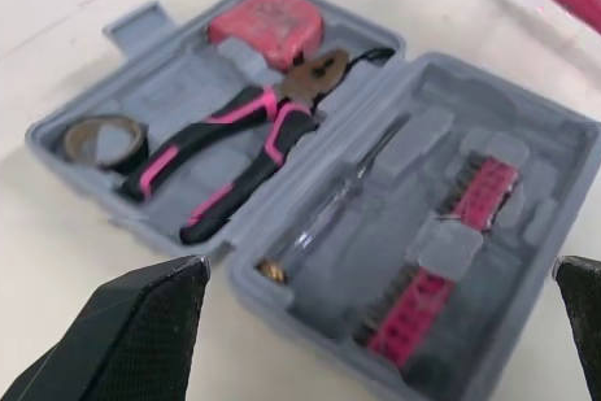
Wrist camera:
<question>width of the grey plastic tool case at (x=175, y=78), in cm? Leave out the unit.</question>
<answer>24.8</answer>
